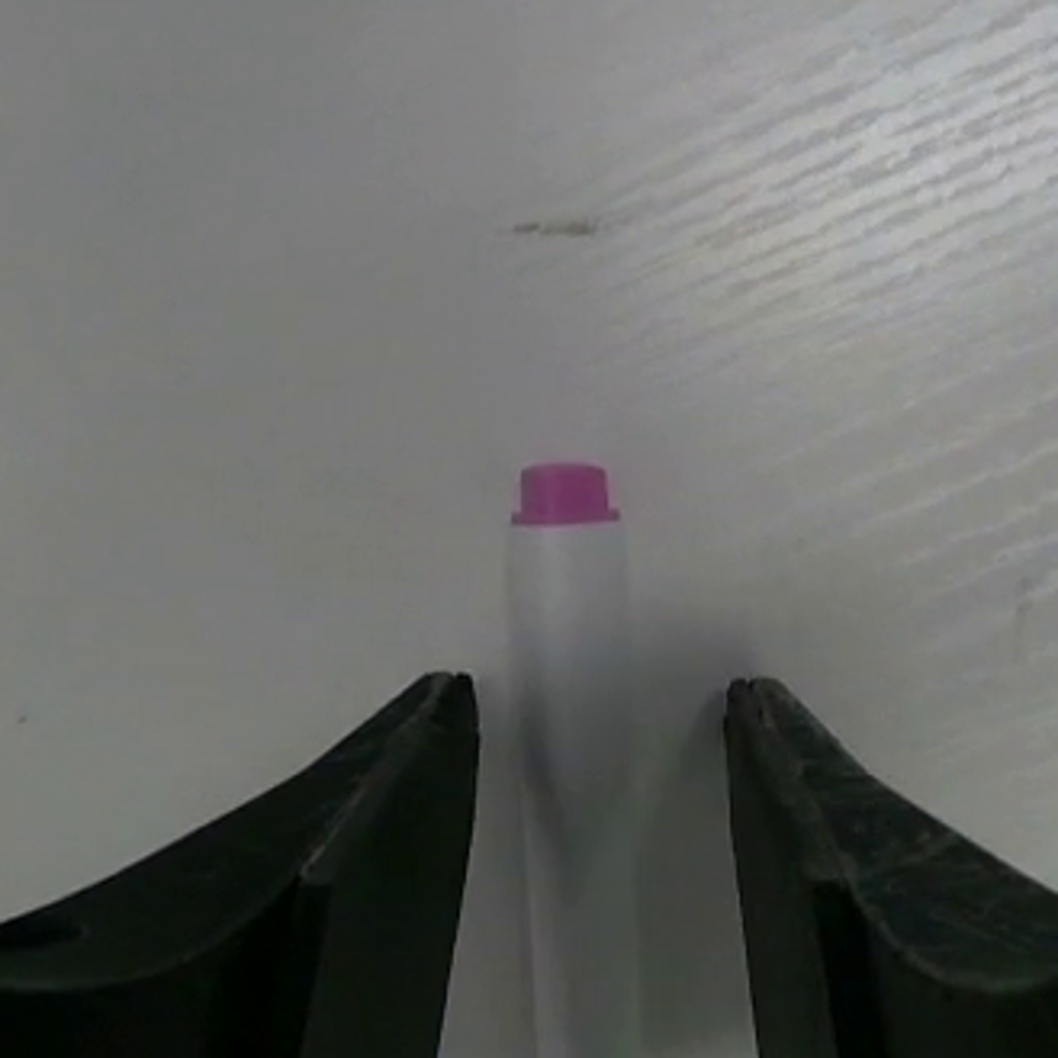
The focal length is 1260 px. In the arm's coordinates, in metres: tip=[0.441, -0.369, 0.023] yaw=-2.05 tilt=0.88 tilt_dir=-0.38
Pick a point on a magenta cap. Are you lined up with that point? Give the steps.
Magenta cap: pixel (557, 493)
Going straight down, the gripper lands at: (593, 698)
Error right in the picture ≈ -0.004 m
Error up in the picture ≈ 0.024 m
Picture right, in the arm's axes = (cos(yaw), sin(yaw)) = (cos(-2.05), sin(-2.05)) = (-0.461, -0.887)
Picture up, in the arm's axes = (-sin(yaw), cos(yaw)) = (0.887, -0.461)
Move = error right × picture right + error up × picture up = -0.004 × (-0.461, -0.887) + 0.024 × (0.887, -0.461) = (0.023, -0.008) m
Target = tip + move = (0.441, -0.369) + (0.023, -0.008) = (0.464, -0.377) m
Length of the move = √(0.023² + (-0.008)²) = 0.024 m
Lined up (within 0.02 m)? 0.024 ≥ 0.02, so no
